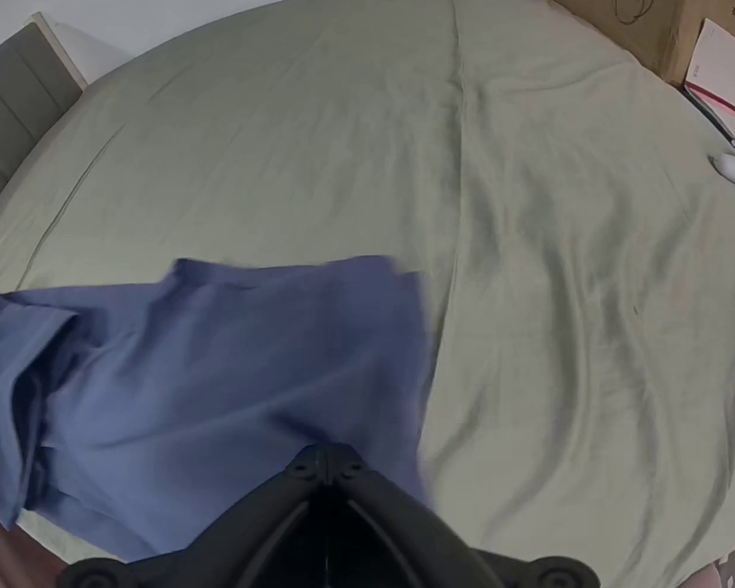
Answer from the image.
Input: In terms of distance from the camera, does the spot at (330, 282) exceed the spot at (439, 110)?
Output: no
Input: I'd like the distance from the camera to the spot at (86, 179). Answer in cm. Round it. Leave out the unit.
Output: 33
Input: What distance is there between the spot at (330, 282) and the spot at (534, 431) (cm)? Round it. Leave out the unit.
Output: 14
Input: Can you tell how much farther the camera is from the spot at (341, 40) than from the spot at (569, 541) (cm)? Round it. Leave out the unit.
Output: 29
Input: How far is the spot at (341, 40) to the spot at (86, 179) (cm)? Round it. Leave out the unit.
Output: 42
